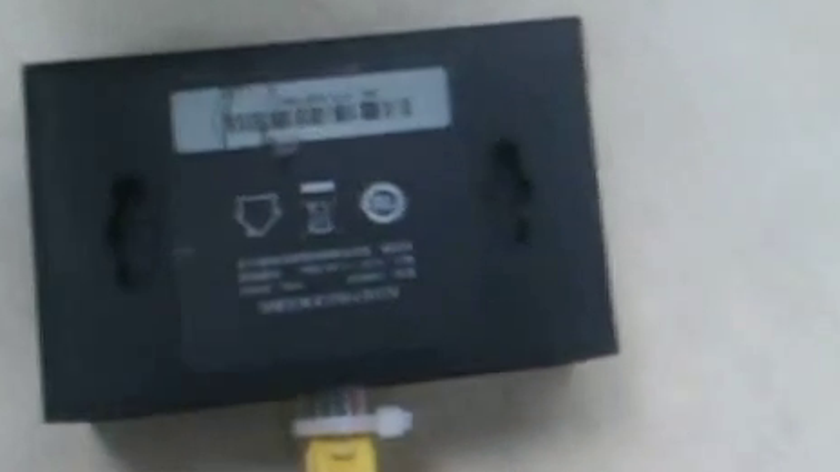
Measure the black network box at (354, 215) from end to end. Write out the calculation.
Real span ≈ 8.3 cm
Edge pixels: (35, 245), (596, 194)
Span in the image = √((596 − 35)² + (245 − 194)²) = 563 px
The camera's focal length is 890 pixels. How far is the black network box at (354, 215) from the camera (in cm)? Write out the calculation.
Depth = focal length × real span ÷ span in the image = 890 × 8.3 ÷ 563 = 13.1 cm
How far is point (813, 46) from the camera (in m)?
0.164
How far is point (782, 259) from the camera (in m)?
0.158
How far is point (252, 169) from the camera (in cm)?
13.2
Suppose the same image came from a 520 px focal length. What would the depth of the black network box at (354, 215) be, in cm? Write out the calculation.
Depth = focal length × real span ÷ span in the image = 520 × 8.3 ÷ 563 = 7.7 cm
